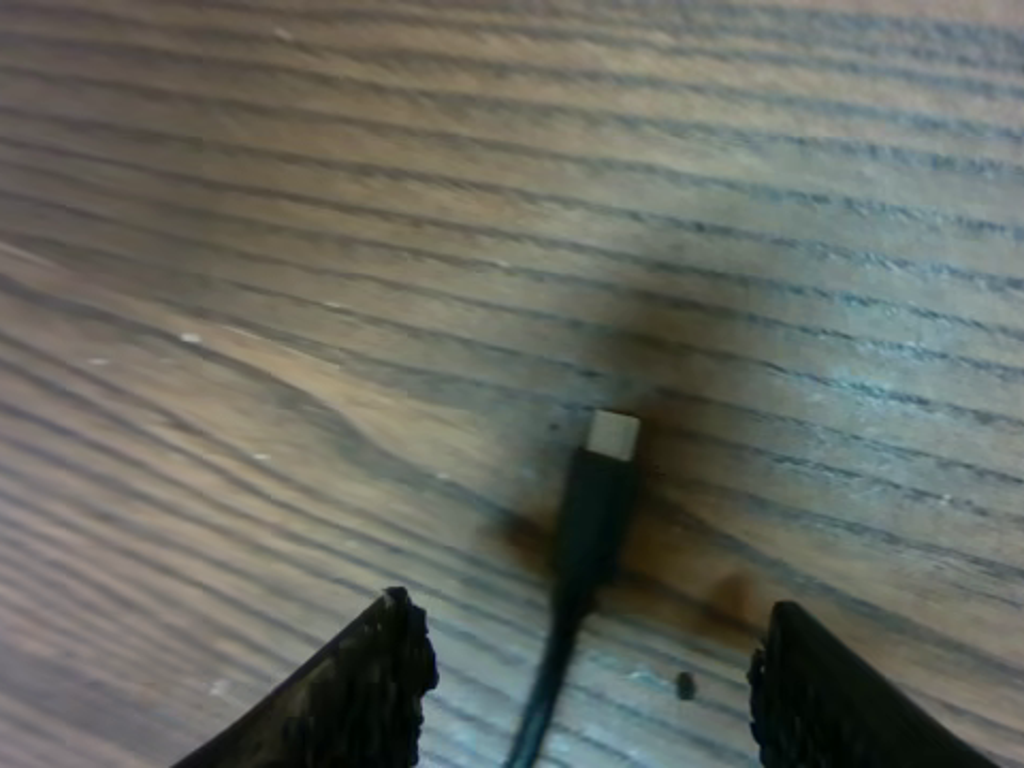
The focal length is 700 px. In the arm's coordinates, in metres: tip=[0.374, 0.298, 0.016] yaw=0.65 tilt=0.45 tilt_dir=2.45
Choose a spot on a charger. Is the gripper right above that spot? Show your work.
Charger: at (602, 508)
Spot straight below the gripper: (620, 586)
Gap right in the picture ≈ -0.004 m
Gap up in the picture ≈ 0.013 m
Picture right, in the arm's axes = (cos(yaw), sin(yaw)) = (cos(0.65), sin(0.65)) = (0.796, 0.605)
Picture up, in the arm's axes = (-sin(yaw), cos(yaw)) = (-0.605, 0.796)
Move = gap right × picture right + gap up × picture up = -0.004 × (0.796, 0.605) + 0.013 × (-0.605, 0.796) = (-0.011, 0.008) m
Goal = tip + move = (0.374, 0.298) + (-0.011, 0.008) = (0.363, 0.306) m
Distance to move = √((-0.011)² + 0.008²) = 0.014 m
Lined up (within 0.02 m)? 0.014 < 0.02, so yes
